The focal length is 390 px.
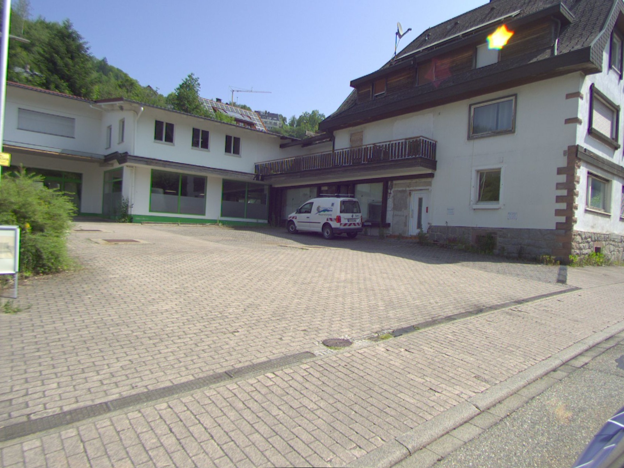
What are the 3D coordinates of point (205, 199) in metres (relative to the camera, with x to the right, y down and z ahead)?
(-6.62, -2.06, 23.99)

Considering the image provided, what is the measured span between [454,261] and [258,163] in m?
17.0

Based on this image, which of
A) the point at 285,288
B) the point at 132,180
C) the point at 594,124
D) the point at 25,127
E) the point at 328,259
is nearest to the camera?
the point at 285,288

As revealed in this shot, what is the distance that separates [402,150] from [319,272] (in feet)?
34.2

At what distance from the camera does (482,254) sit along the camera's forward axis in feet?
46.2

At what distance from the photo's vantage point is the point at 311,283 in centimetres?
763

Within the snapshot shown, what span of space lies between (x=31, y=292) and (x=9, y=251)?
628 millimetres

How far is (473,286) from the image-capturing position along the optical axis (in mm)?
8569

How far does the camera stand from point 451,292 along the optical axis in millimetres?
7777

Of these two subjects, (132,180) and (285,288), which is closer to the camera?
(285,288)

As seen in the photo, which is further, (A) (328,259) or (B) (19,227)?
(A) (328,259)

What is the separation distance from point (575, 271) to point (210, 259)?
1056 cm

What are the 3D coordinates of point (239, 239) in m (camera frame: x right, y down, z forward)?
(-2.83, 0.22, 15.08)

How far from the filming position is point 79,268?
7.18 meters

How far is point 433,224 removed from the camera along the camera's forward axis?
685 inches

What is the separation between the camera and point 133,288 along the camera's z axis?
243 inches

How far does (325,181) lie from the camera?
22.9 m

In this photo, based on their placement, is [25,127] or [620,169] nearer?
[620,169]

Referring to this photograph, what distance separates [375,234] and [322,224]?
11.9ft

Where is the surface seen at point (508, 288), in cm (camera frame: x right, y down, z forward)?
(442, 117, 875)

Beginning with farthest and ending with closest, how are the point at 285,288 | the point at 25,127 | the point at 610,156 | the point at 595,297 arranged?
the point at 25,127 > the point at 610,156 > the point at 595,297 > the point at 285,288

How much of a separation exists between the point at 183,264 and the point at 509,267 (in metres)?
9.39

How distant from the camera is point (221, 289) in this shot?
258 inches
